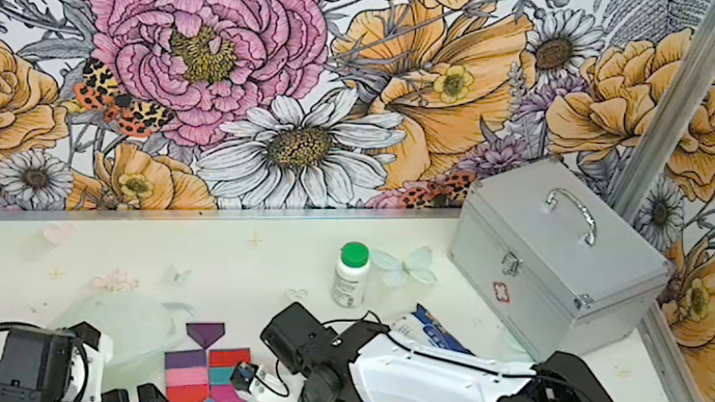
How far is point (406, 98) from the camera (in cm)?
110.1
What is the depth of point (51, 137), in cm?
115.7
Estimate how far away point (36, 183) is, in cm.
123.9
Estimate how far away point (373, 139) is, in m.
1.155
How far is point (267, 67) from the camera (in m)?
1.062
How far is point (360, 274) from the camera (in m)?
1.064
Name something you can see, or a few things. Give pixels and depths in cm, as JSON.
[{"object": "purple triangular block", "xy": [204, 333], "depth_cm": 105.9}, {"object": "silver metal case", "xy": [552, 251], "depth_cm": 99.3}]
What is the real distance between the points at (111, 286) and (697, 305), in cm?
89.6
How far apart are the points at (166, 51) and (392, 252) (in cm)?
48.1
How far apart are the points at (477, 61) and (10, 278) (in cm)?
79.2
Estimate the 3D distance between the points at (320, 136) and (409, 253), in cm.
24.3
